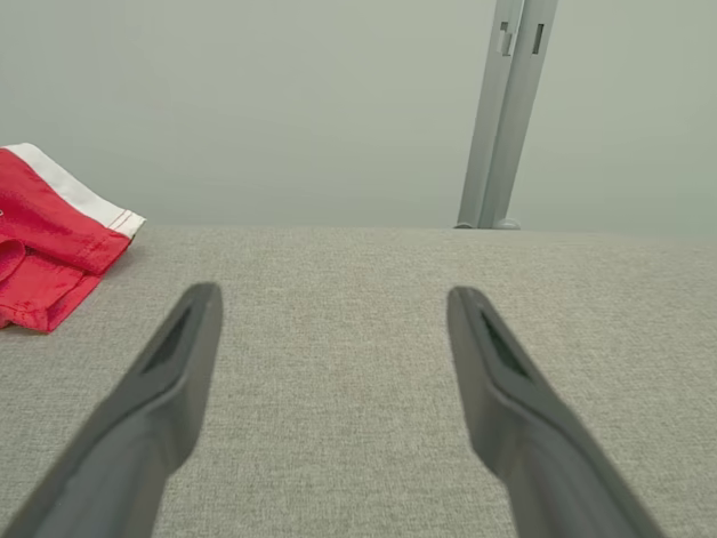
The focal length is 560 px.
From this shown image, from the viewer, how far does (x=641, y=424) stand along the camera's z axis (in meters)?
0.28

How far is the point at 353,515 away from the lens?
221mm

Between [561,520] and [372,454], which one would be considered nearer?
[561,520]

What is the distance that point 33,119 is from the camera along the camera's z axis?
26.01 inches

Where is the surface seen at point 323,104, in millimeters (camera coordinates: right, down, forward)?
(-42, -206, 693)

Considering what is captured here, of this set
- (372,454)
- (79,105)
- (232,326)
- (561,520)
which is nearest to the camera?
(561,520)

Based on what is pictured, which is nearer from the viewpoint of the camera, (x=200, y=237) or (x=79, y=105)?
(x=200, y=237)

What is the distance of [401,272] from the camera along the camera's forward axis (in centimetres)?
39.1

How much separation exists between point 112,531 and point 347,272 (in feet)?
1.08

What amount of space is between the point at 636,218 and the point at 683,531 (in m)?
0.68

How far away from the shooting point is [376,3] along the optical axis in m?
0.64

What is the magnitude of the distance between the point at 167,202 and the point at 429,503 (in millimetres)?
608

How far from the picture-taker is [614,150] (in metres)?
0.78

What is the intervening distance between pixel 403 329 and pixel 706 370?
0.17 metres

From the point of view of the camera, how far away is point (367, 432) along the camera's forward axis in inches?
10.14

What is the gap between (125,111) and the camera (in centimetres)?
66.8

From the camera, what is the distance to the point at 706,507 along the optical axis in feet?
0.79

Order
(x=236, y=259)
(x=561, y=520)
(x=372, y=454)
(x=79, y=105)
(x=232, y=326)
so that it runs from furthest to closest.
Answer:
(x=79, y=105) > (x=236, y=259) > (x=232, y=326) > (x=372, y=454) > (x=561, y=520)

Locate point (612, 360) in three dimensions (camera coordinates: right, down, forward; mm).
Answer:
(141, 50, 319)

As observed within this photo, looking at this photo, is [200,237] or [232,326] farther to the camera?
[200,237]

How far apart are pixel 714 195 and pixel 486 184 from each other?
32.7 cm

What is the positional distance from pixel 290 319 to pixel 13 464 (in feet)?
0.52

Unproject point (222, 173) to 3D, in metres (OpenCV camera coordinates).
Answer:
(-0.177, -0.127, 0.722)
